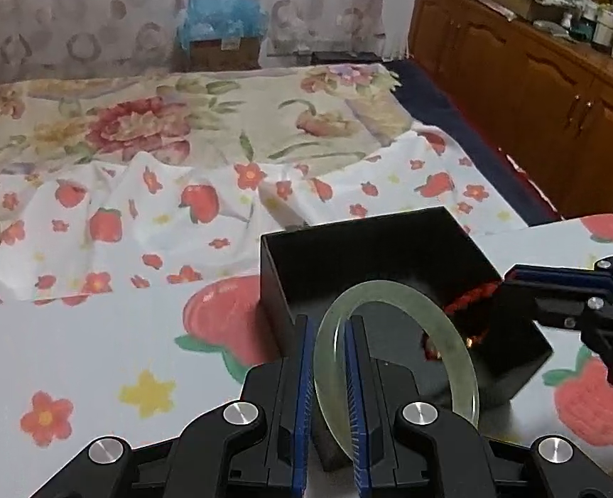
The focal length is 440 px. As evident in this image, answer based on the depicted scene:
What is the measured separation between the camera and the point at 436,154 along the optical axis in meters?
0.909

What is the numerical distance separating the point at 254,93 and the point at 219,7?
2.825 ft

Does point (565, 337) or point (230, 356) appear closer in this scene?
point (230, 356)

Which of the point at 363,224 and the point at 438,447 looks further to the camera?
the point at 363,224

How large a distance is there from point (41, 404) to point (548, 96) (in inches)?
64.70

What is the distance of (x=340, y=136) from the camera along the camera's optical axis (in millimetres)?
1019

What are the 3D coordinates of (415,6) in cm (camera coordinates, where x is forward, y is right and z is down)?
(196.8, 55.5, -125.1)

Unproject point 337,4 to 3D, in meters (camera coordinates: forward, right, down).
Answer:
(1.819, 0.136, -1.141)

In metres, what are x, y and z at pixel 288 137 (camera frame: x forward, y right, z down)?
(1.001, -0.043, -0.260)

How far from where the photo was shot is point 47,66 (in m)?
1.598

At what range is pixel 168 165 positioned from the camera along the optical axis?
833 mm

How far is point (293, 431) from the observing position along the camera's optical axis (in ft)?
0.262

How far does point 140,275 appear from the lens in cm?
60.4

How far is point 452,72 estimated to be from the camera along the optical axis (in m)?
1.834

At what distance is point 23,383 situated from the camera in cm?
22.2

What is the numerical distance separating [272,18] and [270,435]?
2060mm

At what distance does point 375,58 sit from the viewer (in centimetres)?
195.3

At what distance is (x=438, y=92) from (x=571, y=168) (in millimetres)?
567

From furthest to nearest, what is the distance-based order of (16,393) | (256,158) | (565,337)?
(256,158), (565,337), (16,393)

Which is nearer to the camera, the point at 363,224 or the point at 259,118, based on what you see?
the point at 363,224

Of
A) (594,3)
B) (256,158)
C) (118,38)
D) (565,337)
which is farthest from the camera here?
(118,38)

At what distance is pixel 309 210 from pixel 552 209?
58.6cm

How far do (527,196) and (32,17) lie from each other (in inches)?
77.74
